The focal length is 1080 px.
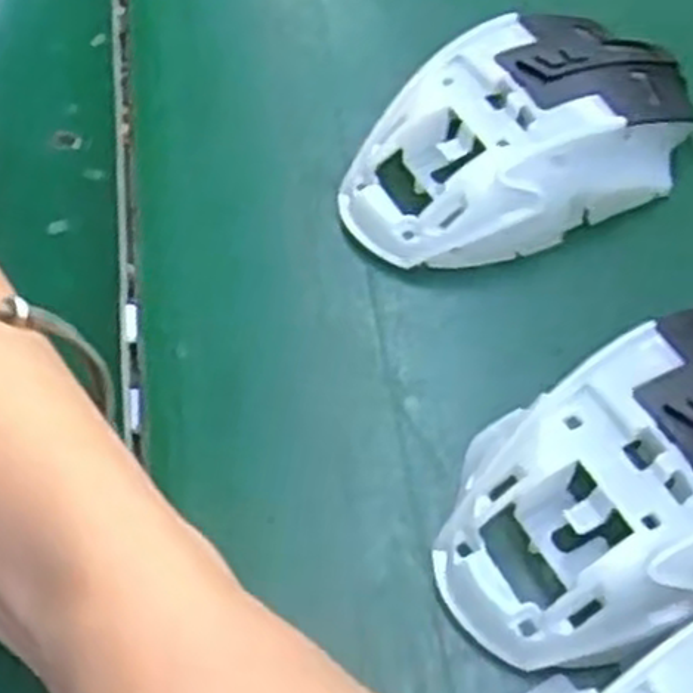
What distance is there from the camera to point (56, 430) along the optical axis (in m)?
0.213

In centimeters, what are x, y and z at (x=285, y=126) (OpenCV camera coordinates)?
(-2.1, -7.5, 36.1)

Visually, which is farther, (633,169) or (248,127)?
(248,127)

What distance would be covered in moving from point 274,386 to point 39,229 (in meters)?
0.094

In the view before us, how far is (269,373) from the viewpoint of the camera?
12.23 inches

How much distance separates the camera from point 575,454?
264mm

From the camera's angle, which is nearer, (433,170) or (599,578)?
(599,578)

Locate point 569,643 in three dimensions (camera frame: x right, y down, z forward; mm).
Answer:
(51, 67, 258)

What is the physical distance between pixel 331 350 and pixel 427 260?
40 millimetres

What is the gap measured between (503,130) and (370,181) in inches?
1.72

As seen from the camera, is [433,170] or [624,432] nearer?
[624,432]

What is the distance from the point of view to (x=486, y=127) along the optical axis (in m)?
0.317

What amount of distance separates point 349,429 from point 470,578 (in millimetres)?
55

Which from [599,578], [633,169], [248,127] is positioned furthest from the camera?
[248,127]

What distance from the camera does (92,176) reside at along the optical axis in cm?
34.8

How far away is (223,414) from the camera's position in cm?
30.6

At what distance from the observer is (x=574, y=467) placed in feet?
0.864

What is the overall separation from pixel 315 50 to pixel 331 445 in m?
0.158

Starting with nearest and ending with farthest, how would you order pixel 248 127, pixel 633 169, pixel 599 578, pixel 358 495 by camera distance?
pixel 599 578
pixel 358 495
pixel 633 169
pixel 248 127

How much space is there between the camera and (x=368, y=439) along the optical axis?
0.300 metres

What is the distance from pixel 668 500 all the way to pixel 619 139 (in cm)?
11.4

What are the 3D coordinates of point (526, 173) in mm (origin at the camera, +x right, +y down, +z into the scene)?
(51, -50, 309)

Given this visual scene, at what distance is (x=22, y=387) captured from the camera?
22.2 centimetres
